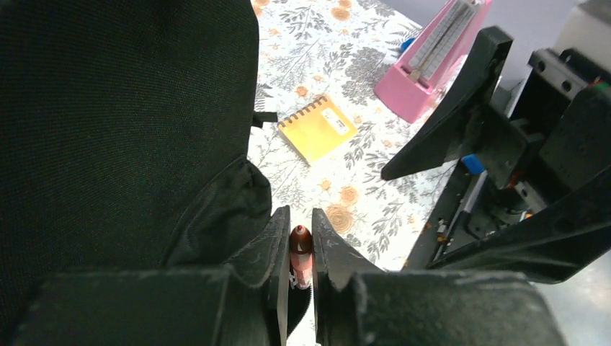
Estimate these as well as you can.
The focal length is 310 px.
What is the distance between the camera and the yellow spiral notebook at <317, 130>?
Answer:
~483mm
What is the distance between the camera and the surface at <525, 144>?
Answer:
~188mm
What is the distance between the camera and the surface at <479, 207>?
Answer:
~473mm
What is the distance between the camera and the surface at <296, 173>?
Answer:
~452mm
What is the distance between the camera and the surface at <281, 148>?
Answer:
~467mm
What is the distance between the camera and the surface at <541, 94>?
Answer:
~185mm
